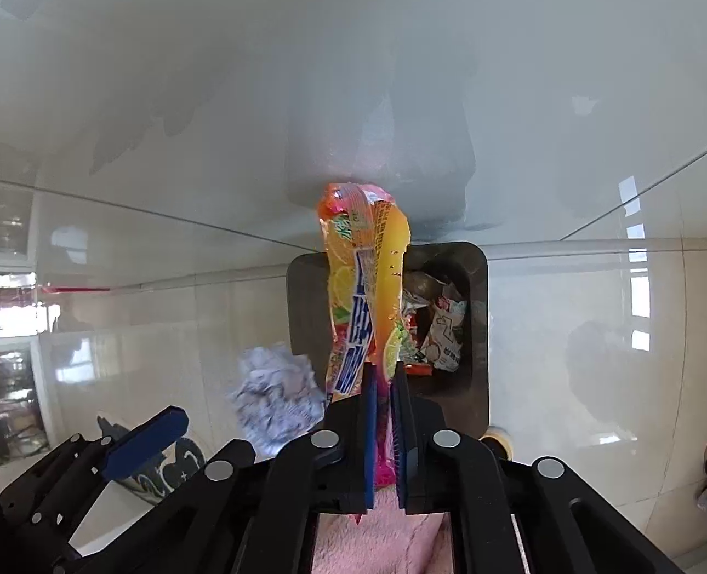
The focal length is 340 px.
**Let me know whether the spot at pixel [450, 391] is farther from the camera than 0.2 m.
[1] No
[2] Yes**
[2]

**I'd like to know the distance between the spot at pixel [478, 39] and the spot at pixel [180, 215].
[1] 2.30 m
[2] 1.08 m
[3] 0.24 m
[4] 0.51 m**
[3]

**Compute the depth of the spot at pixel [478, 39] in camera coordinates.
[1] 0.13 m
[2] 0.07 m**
[2]

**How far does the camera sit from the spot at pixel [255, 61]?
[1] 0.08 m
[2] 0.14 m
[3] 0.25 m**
[1]

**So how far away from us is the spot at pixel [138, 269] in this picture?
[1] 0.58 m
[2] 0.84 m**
[1]

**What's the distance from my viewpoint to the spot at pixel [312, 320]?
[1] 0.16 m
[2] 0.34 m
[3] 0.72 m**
[2]

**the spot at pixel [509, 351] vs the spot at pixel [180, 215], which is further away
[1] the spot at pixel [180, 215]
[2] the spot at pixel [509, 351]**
[2]

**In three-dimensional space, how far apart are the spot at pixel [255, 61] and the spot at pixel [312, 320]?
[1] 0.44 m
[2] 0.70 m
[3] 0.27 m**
[3]

